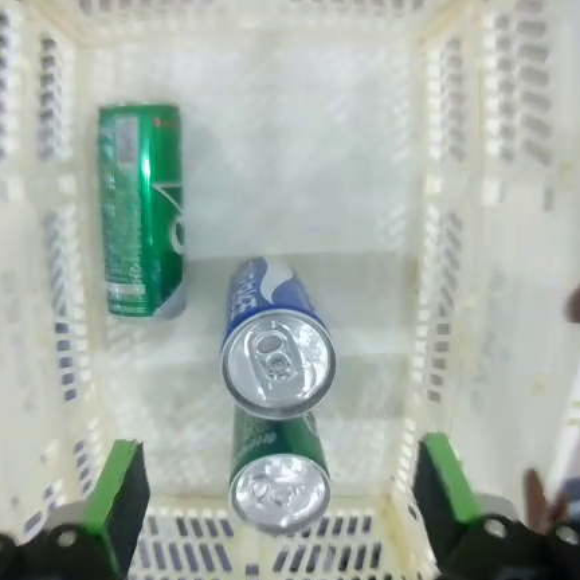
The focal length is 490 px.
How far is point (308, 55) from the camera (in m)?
0.28
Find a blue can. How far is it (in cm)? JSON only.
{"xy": [275, 341], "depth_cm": 20.6}
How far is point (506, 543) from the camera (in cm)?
8.6
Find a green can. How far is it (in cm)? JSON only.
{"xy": [144, 208], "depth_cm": 26.7}
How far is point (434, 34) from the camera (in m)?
0.26
